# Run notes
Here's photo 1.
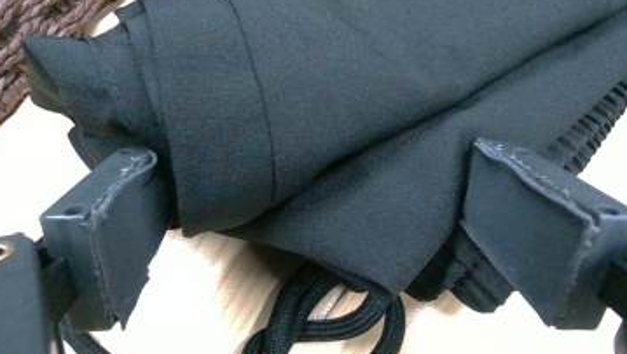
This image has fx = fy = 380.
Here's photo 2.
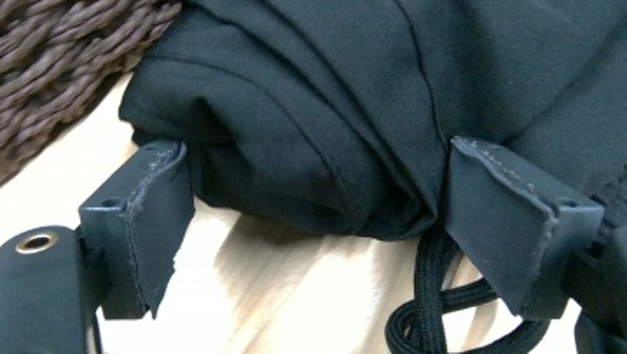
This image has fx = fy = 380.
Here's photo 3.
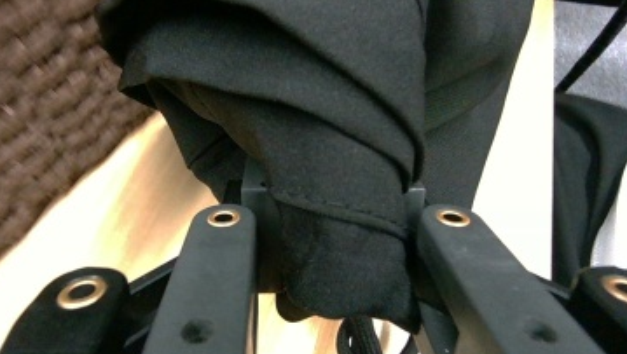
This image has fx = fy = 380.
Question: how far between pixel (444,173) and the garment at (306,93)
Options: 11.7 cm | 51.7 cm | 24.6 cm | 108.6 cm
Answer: 11.7 cm

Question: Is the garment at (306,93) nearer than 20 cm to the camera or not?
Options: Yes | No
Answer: Yes

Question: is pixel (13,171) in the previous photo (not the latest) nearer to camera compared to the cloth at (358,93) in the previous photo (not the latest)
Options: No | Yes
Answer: No

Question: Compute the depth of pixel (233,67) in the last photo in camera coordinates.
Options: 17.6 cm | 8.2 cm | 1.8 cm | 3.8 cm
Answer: 8.2 cm

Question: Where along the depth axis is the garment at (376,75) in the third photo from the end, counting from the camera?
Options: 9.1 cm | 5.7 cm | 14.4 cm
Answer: 9.1 cm

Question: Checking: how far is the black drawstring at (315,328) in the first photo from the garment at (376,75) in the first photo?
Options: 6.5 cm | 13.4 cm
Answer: 6.5 cm

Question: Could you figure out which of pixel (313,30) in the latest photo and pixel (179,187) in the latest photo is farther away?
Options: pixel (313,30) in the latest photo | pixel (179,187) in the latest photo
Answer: pixel (179,187) in the latest photo

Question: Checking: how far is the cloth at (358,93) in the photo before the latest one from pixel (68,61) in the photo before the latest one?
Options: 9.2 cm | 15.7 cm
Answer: 9.2 cm

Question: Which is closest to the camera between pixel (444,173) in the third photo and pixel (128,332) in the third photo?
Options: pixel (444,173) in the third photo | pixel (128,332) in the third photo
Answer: pixel (128,332) in the third photo

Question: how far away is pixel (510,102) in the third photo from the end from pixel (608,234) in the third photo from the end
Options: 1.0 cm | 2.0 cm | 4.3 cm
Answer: 4.3 cm

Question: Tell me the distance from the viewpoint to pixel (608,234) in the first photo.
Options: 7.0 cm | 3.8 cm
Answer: 7.0 cm

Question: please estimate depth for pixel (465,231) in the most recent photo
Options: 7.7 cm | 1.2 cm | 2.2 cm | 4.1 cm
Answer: 7.7 cm

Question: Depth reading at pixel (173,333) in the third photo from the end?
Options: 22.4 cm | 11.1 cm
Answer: 11.1 cm

